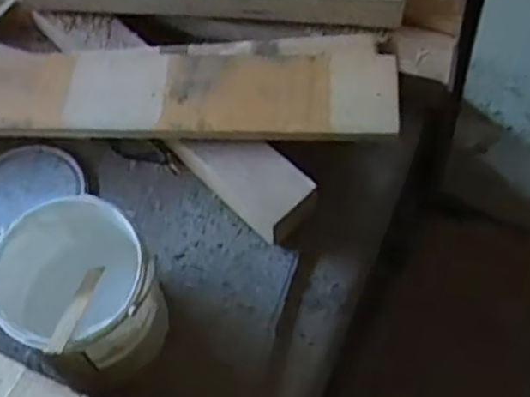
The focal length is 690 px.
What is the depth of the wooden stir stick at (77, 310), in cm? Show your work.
Edge pixels: (99, 267), (50, 354)
Actual size ~ 11.5 cm
Size in pixels = sqrt((99 - 50)**2 + (354 - 267)**2) = 100 px
Distance = focal length * actual size / size in pixels = 690 * 11.5 / 100 = 79.3 cm
